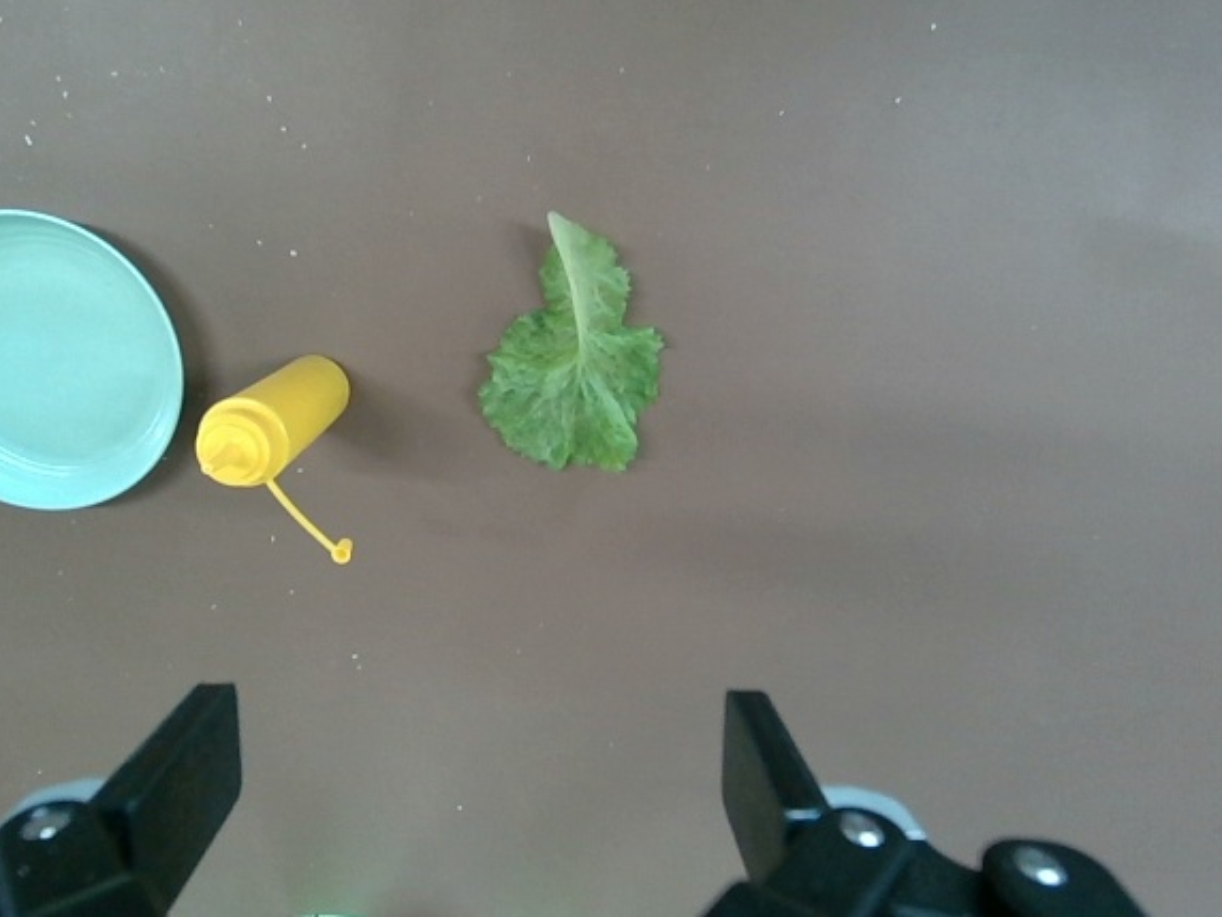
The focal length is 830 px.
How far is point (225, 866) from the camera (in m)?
0.663
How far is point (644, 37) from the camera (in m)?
0.504
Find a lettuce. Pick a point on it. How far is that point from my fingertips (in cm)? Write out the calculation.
Where the fingertips would meet: at (489, 709), depth: about 16.4 cm
Lettuce: at (575, 353), depth: about 53.3 cm
Forward = object depth - fingertip depth = 53.3 - 16.4 = 36.9 cm
Right of the fingertips: about 3.1 cm
Down from the fingertips: about -9.5 cm
Straight-line distance = sqrt(forward^2 + right^2 + down^2) = sqrt(36.9^2 + 3.1^2 + (-9.5)^2) = 38.2 cm
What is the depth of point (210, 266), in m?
0.541
